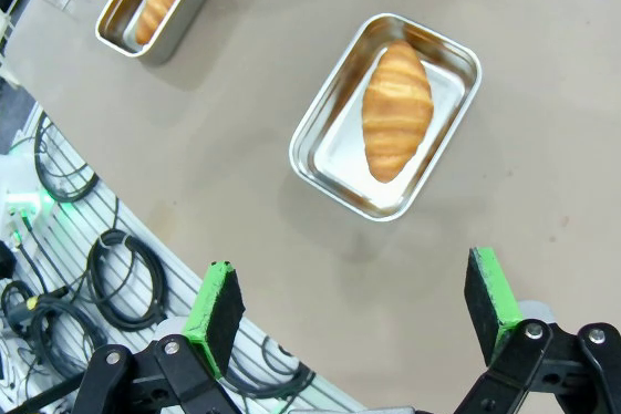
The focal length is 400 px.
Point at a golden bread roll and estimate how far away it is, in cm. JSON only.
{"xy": [397, 106], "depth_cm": 37.2}
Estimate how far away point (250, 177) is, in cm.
44.5
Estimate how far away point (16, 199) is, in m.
0.615
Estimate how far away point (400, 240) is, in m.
0.408
